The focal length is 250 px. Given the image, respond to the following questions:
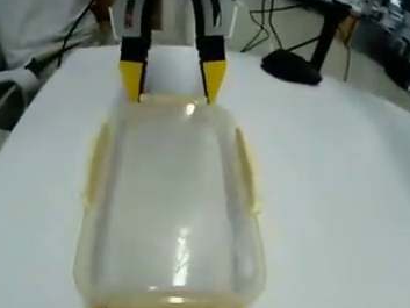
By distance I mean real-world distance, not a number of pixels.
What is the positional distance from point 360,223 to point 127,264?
0.21 m

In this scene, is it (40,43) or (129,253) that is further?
(40,43)

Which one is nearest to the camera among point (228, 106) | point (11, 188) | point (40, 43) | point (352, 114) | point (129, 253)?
point (129, 253)

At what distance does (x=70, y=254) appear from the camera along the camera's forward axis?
0.455 feet

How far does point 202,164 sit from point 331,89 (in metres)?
0.32

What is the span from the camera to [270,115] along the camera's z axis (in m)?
0.28

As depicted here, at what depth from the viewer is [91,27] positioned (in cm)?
63.3

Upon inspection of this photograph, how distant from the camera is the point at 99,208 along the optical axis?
15.2 cm

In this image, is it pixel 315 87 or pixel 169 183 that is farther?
pixel 315 87

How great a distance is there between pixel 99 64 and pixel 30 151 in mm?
179

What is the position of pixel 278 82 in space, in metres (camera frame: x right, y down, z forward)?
(0.108, -0.106, 0.340)

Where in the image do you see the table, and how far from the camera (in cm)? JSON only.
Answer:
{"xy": [366, 212], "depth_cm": 20.7}

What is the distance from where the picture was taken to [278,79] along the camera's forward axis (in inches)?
13.71

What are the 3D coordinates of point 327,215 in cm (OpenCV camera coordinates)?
(11.2, 4.9, 19.6)

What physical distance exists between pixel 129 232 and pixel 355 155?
0.27 meters

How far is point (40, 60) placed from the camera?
1.744 feet

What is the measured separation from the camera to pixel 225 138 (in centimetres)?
21.1

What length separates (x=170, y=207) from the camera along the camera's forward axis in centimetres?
15.8
